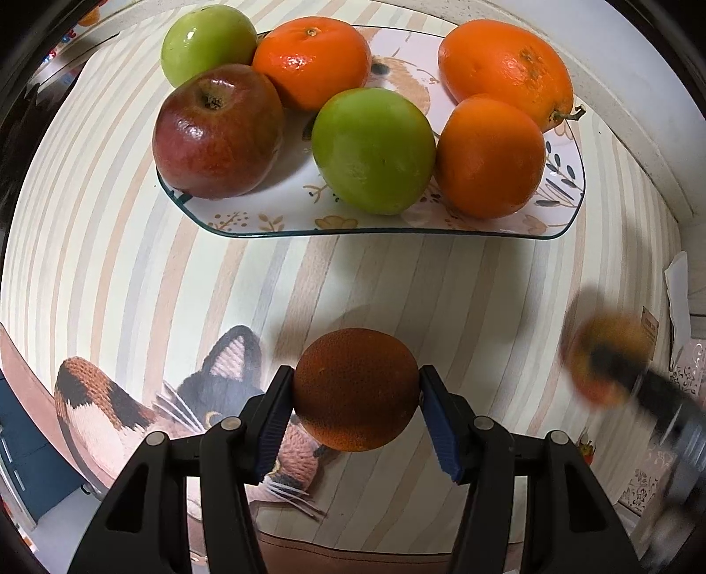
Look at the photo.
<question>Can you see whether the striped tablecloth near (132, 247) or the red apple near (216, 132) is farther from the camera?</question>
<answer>The striped tablecloth</answer>
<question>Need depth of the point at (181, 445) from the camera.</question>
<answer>63 mm</answer>
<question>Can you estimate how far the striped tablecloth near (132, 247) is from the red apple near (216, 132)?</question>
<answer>112 mm</answer>
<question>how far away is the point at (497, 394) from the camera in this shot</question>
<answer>147 mm</answer>
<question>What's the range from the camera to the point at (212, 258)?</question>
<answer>135 mm</answer>
